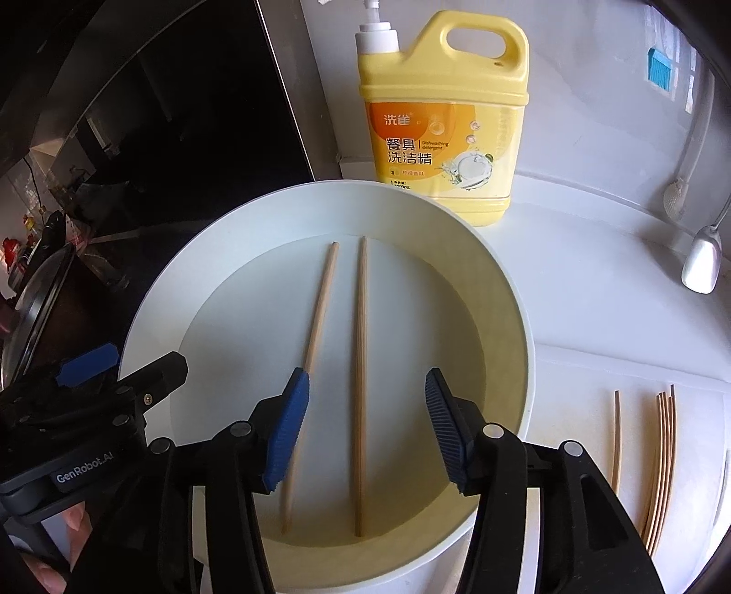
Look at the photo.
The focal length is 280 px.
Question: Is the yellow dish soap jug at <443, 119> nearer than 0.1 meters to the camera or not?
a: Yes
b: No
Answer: b

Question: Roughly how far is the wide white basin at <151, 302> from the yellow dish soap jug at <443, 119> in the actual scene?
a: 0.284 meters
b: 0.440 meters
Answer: a

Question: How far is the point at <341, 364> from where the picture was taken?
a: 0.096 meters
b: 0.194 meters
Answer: b

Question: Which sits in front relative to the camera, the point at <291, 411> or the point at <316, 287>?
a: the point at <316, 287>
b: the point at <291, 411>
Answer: b

